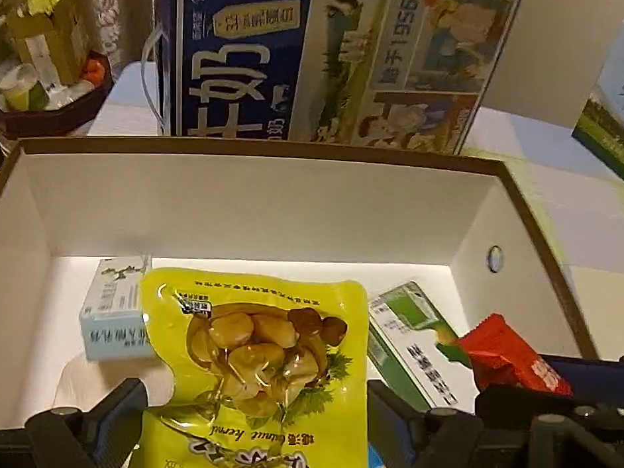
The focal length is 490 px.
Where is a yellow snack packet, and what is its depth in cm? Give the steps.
Position in the image: (258, 435)
Opposite edges: (168, 401), (365, 404)
Size in pixels = sqrt((365 - 168)^2 + (404 - 401)^2) = 197 px
Physical size: about 6.0 cm
Depth = focal length * physical size / size in pixels = 490 * 6.0 / 197 = 14.9 cm
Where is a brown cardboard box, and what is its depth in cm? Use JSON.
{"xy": [52, 41], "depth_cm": 85.8}
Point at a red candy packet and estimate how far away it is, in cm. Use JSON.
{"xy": [500, 357], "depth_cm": 16.9}
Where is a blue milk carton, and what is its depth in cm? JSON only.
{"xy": [298, 35], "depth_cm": 31.0}
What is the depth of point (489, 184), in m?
0.331
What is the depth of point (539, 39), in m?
0.933
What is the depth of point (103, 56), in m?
1.067
